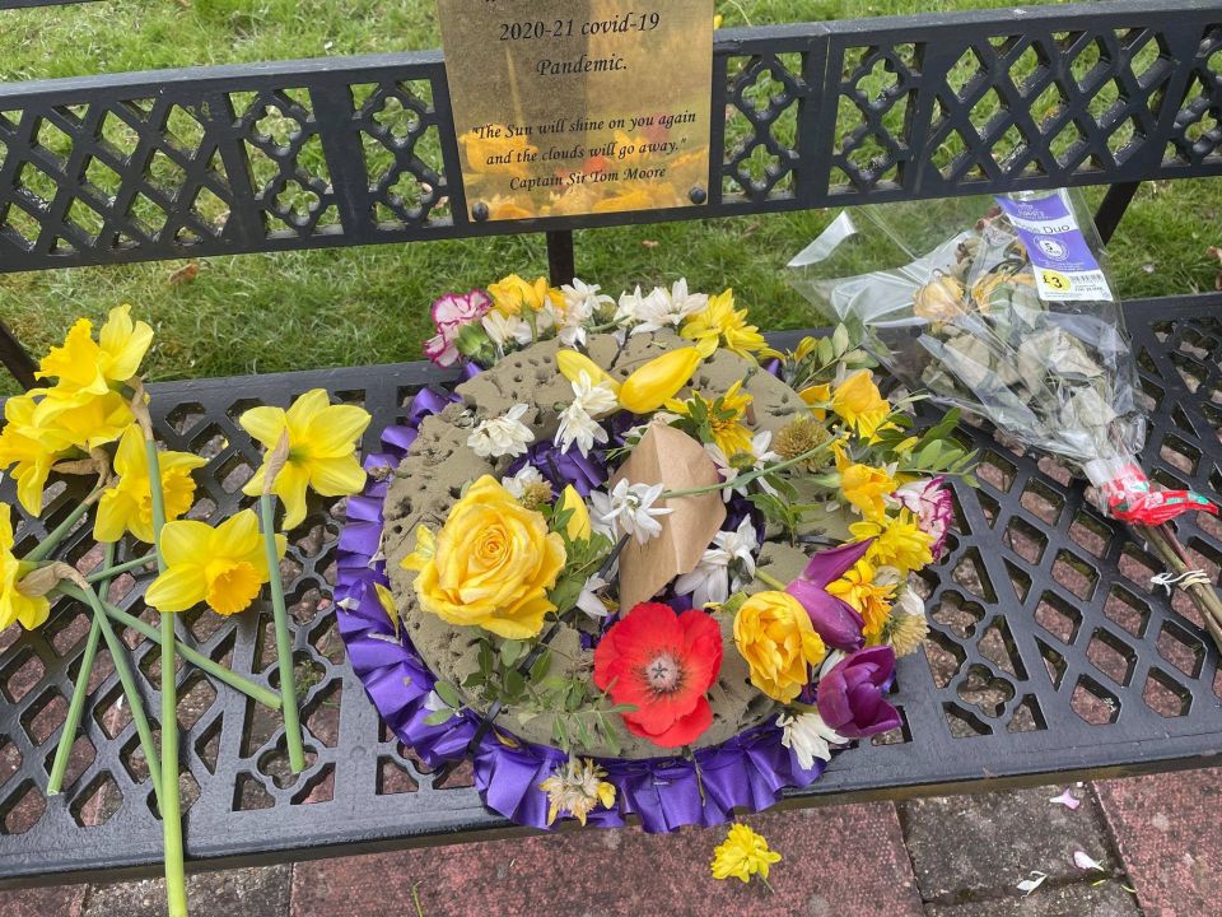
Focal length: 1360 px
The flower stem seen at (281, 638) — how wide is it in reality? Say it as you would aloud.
nine millimetres
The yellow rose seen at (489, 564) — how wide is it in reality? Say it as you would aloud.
seventy-eight millimetres
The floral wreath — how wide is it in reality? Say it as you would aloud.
three hundred fifty-two millimetres
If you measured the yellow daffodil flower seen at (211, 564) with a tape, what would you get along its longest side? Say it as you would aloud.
eighty-nine millimetres
